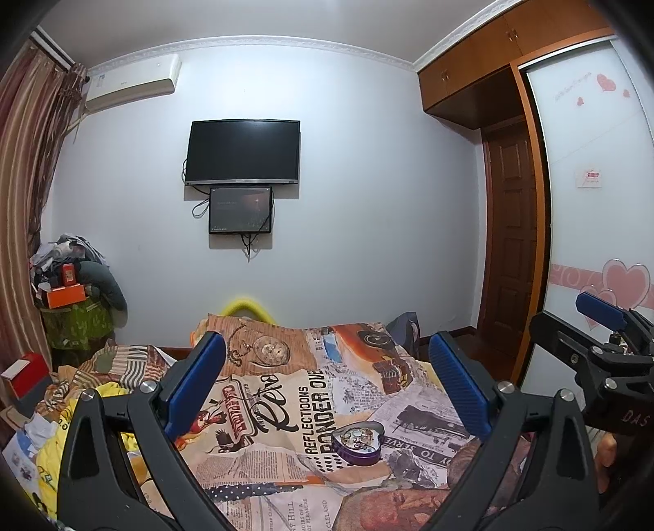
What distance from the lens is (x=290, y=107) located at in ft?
4.88

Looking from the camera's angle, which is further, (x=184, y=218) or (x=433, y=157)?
(x=433, y=157)

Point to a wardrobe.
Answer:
(592,204)

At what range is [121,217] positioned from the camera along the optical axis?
1.26m

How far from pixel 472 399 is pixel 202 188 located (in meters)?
1.67

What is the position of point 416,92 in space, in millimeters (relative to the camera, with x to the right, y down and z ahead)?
(775, -1493, 1725)

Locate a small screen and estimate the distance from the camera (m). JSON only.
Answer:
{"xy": [240, 210], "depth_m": 1.428}

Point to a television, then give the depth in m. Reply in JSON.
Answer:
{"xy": [243, 152], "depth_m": 1.388}

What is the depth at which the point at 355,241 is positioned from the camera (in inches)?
68.12

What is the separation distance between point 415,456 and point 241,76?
211.3 centimetres

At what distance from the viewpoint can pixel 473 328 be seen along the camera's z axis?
7.041ft

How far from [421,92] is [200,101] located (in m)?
1.79

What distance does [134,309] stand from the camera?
135.1 centimetres

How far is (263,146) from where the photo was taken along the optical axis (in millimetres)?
1417

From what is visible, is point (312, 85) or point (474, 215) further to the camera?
point (474, 215)

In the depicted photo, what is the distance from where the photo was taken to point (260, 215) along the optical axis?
4.811ft

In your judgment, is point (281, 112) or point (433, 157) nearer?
point (281, 112)

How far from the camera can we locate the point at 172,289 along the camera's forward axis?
1.43 m

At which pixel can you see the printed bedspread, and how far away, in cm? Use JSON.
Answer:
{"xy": [285, 408], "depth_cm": 48.8}

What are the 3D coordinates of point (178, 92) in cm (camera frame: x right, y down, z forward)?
(-106.7, -122.4, 124.3)

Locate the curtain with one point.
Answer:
(25, 184)

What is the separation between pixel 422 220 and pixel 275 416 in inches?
69.79

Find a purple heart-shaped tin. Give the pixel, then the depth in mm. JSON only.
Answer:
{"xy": [358, 442], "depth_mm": 366}
